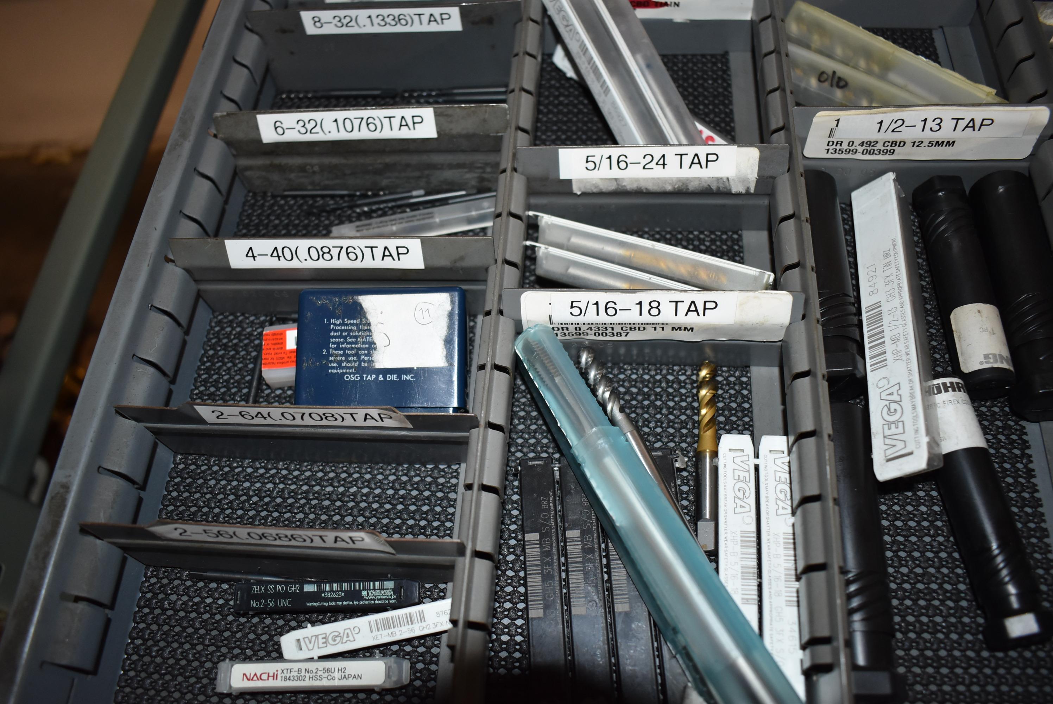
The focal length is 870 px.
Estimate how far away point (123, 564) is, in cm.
30.3
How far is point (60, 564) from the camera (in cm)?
28.3
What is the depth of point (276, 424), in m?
0.302
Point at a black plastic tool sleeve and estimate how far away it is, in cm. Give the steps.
Pixel: (834, 289)
Edge pixels: (819, 171), (849, 398)
Apparent size = √((849 - 819)² + (398 - 171)²) = 229 px
Physical size ≈ 8.3 cm
Distance from the camera = focal length × physical size / apparent size = 870 × 8.3 / 229 = 31.5 cm
